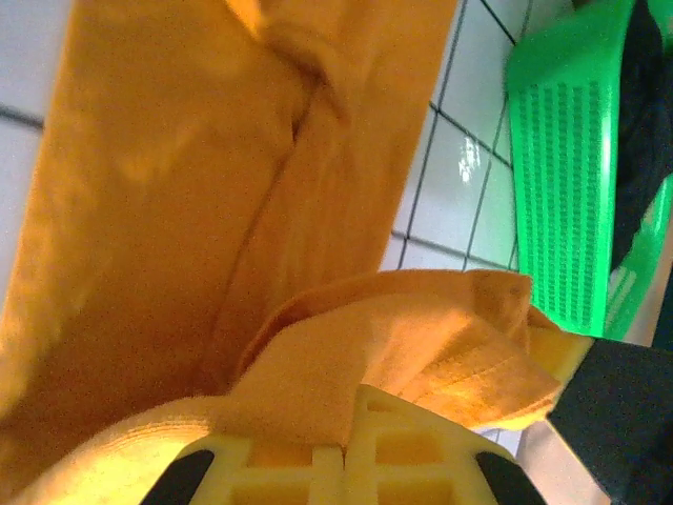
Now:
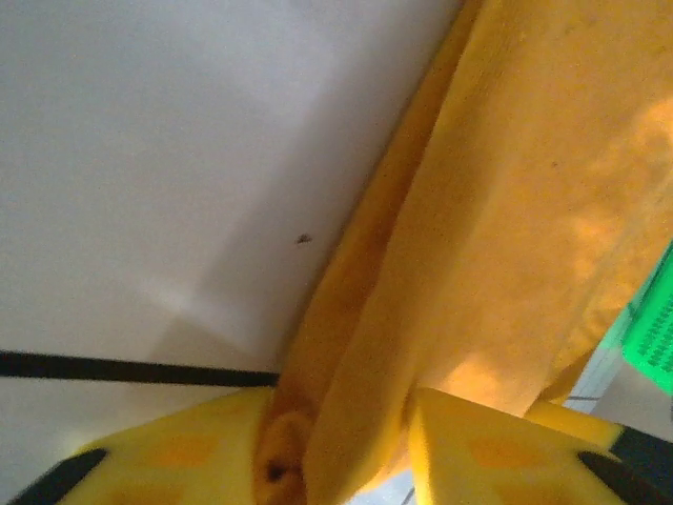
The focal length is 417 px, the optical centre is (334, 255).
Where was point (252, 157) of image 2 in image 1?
out of view
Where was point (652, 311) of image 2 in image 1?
[523, 265]
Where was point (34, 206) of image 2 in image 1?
out of view
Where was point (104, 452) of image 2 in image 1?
on the gripper
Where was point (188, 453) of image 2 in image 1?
on the gripper
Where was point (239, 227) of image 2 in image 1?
out of view
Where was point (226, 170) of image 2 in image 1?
out of view
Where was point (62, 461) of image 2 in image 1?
on the gripper
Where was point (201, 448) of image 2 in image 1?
on the gripper
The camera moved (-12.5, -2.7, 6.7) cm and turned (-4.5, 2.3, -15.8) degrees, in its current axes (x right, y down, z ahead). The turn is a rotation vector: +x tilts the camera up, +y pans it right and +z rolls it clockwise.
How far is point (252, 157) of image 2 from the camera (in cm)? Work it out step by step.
Match in image 1: out of view, so can't triangulate
Depth ≈ 6.2 cm
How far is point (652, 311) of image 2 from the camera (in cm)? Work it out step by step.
Match in image 1: (523, 265)
Lens distortion: small
With the camera's turn undone = (523, 265) rotated by (4.5, -2.3, 15.8) degrees = (498, 281)
Parallax in x = 498 − 652 = -154 px
Pixels from centre = 498 − 334 = 164 px
Depth = (focal length × move right − pixels from centre × move ahead) ÷ parallax = (417 × (-12.5) − 164 × 6.7) ÷ (-154) = (-5212.5 − 1098.8) ÷ (-154) = -6311.3 ÷ (-154) = 41.0 cm
